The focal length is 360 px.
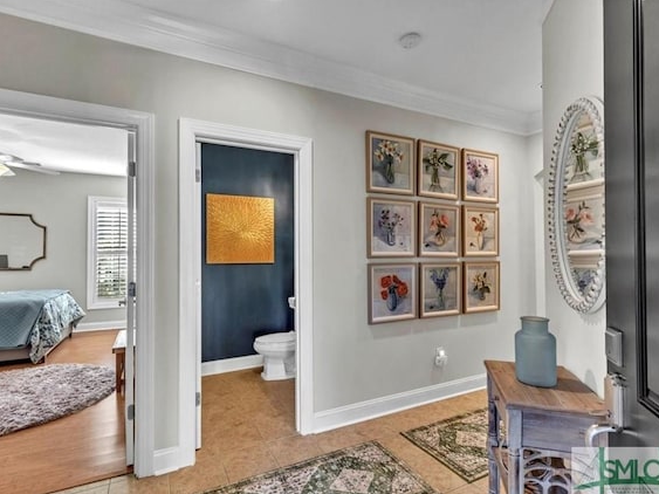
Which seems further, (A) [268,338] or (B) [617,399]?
(A) [268,338]

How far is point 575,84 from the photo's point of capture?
159cm

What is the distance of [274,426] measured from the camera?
2.62 metres

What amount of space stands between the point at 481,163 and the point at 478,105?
0.51 m

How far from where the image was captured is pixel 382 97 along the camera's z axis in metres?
2.85

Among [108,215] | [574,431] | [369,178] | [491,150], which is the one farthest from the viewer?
[108,215]

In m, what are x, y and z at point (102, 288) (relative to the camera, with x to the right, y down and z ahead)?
(-3.86, 0.71, 5.93)

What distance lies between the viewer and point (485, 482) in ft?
6.64

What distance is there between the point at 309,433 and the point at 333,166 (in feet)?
6.31

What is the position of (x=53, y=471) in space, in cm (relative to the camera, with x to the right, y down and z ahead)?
(-165, 134, 207)

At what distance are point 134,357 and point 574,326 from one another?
234 cm

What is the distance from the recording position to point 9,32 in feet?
5.71

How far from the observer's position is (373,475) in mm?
2065

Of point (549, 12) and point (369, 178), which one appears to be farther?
point (369, 178)

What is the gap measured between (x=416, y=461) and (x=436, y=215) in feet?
6.13

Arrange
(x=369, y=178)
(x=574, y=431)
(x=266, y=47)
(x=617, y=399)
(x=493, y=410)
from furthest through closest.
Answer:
(x=369, y=178) > (x=266, y=47) > (x=493, y=410) > (x=574, y=431) > (x=617, y=399)

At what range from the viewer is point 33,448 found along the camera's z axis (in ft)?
7.61

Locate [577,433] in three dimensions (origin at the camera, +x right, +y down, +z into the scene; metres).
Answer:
(0.88, 0.66, 1.30)

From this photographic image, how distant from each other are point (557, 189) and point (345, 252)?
1413mm

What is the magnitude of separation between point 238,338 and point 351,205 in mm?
2193

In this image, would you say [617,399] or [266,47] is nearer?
[617,399]

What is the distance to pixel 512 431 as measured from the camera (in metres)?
1.33

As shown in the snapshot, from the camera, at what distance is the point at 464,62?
2.59 metres
